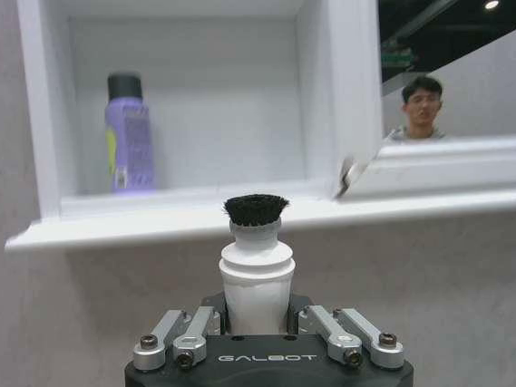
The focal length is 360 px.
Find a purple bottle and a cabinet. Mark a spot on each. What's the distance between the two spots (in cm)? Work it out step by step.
Purple bottle: pixel (131, 133), depth: about 34.7 cm
Cabinet: pixel (171, 222), depth: about 31.8 cm
Difference in the image plane: about 9.8 cm
Depth difference = 34.7 - 31.8 = 2.9 cm
Straight-line distance = sqrt(difference in the image plane^2 + depth difference^2) = sqrt(9.8^2 + 2.9^2) = 10.2 cm
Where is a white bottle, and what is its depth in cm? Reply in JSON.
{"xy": [256, 284], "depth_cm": 18.1}
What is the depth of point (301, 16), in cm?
41.2
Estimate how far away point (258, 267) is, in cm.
17.9
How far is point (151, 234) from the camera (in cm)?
30.9
